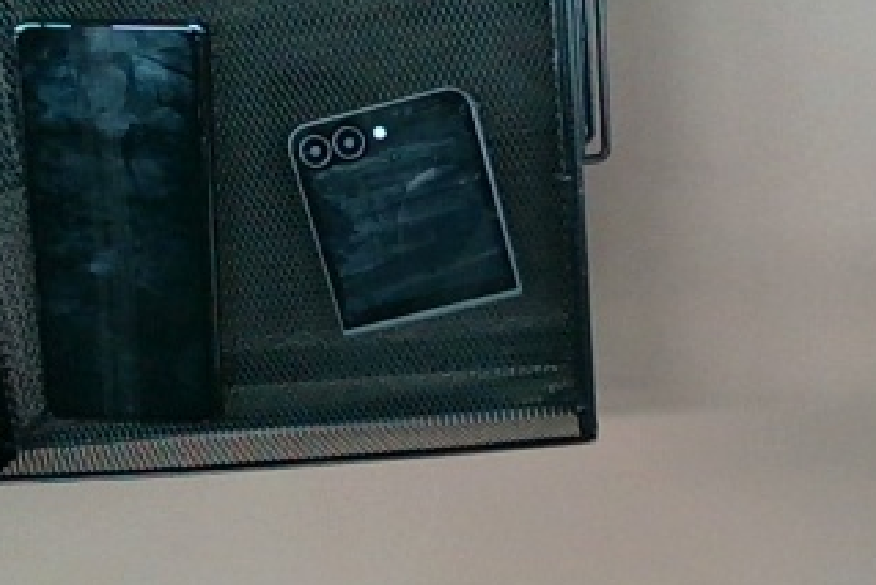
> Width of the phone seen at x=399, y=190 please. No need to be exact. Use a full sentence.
The true width of the phone seen at x=399, y=190 is 7 cm.
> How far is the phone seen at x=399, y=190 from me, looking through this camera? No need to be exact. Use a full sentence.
The distance from the camera to the phone seen at x=399, y=190 is 40 cm.
